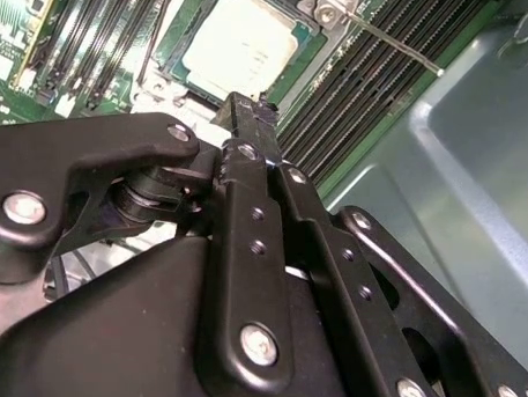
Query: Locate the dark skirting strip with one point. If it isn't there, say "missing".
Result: missing
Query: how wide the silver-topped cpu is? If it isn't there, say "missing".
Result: 4.2 centimeters
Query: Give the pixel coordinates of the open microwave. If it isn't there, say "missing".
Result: missing
